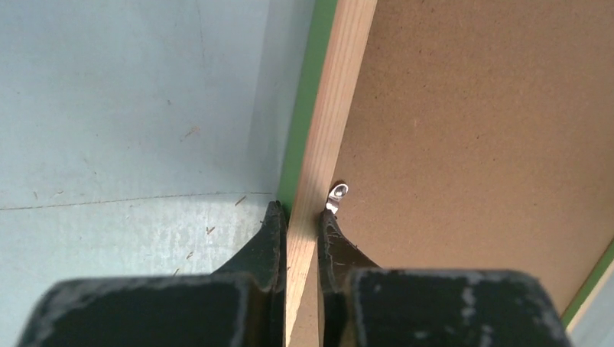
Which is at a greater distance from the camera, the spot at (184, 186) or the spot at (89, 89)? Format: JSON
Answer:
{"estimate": "spot at (184, 186)"}
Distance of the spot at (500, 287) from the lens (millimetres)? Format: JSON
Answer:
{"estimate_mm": 33}
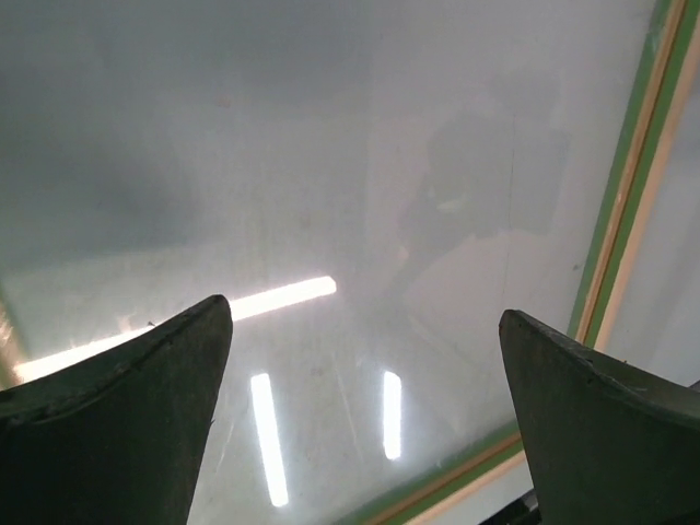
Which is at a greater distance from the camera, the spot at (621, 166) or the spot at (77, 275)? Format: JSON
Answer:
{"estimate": "spot at (621, 166)"}
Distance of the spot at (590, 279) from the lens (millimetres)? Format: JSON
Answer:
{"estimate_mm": 309}
